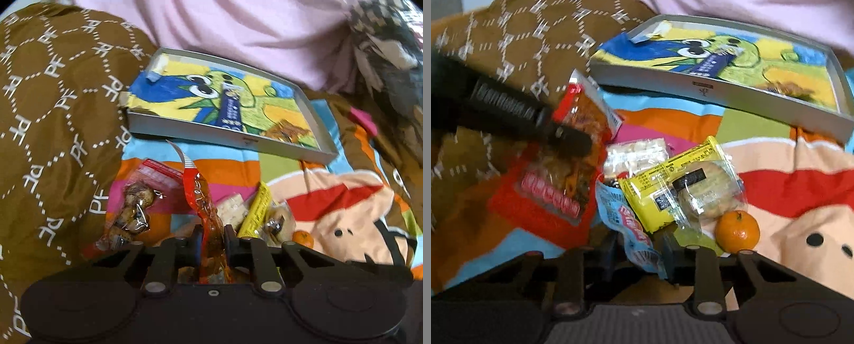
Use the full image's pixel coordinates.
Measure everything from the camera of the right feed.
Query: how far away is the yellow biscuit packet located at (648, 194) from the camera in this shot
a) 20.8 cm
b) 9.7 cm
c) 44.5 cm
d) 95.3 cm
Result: a
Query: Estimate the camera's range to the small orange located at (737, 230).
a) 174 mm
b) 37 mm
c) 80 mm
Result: a
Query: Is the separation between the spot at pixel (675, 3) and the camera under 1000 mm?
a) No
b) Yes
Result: b
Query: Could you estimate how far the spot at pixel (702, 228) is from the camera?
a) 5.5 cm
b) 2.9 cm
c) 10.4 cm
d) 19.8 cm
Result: d
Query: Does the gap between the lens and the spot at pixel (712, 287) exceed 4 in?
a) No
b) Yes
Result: a
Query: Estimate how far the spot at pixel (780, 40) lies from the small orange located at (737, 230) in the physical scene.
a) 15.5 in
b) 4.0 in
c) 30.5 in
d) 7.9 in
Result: a
